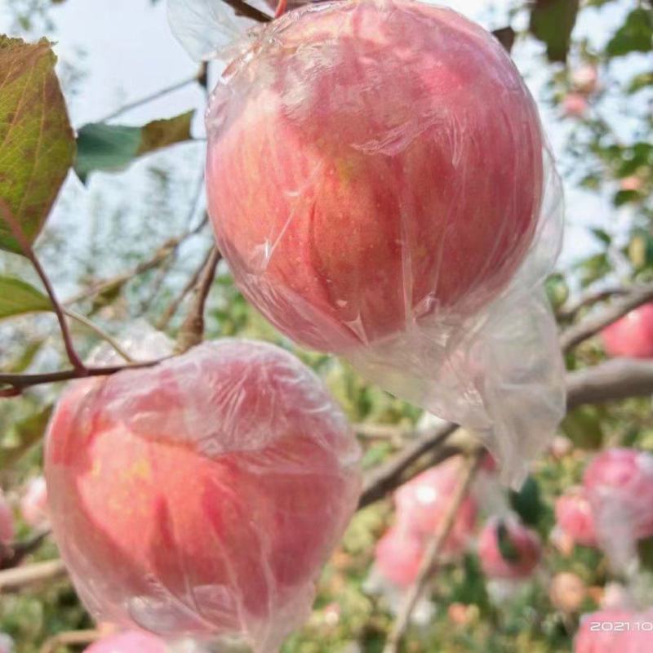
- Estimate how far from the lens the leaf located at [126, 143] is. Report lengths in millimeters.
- The camera is 531 mm from the leaf located at [126, 143].
